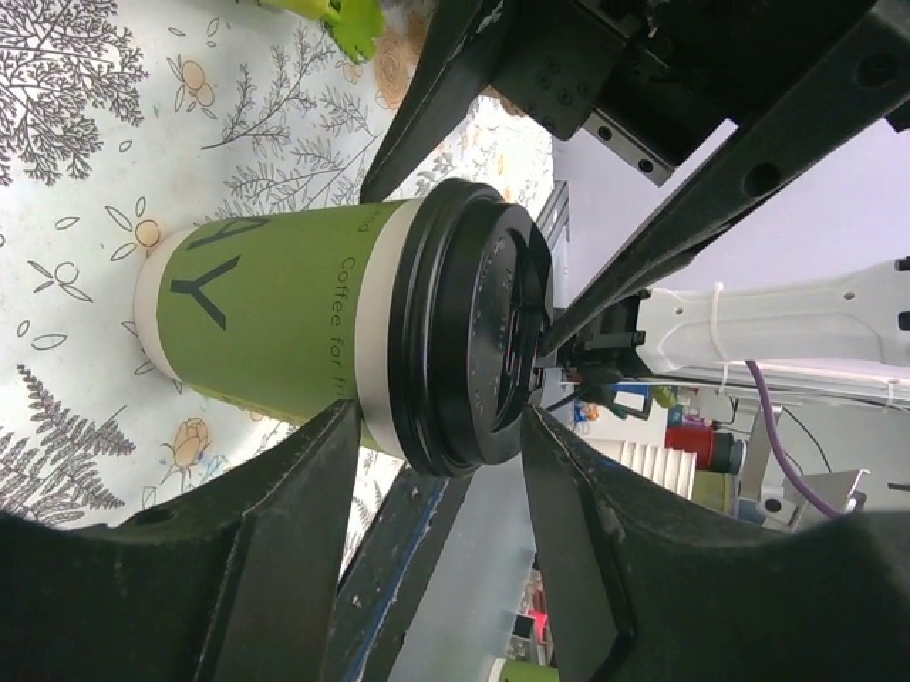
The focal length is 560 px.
The black lid located at <472, 306> lies ahead of the gripper tips, along the gripper axis, by 1.1 centimeters.
The left/right gap between the gripper fingers and the black lid located at <472, 306> measures 0.8 centimeters right.
The green takeout coffee cup located at <405, 309> is located 3.3 centimeters from the end effector's fingertips.
